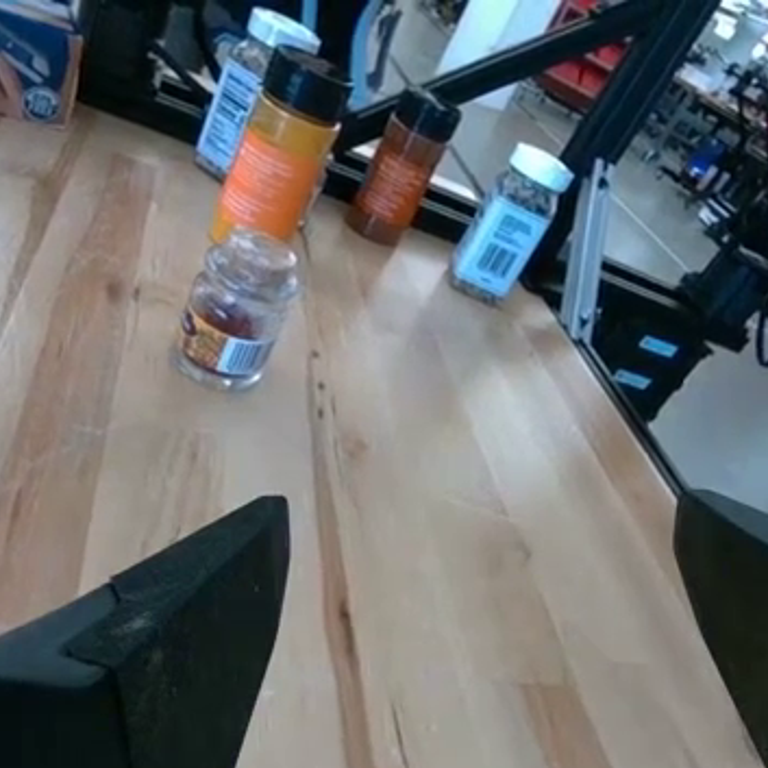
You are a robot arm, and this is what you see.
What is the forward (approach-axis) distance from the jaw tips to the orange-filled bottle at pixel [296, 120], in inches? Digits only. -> 11.7
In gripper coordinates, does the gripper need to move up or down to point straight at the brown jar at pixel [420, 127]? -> up
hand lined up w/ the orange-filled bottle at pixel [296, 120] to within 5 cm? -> nope
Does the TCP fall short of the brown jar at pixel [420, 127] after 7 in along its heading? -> yep
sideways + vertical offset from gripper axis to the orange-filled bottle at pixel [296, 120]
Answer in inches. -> 2.7 to the left and 2.6 up
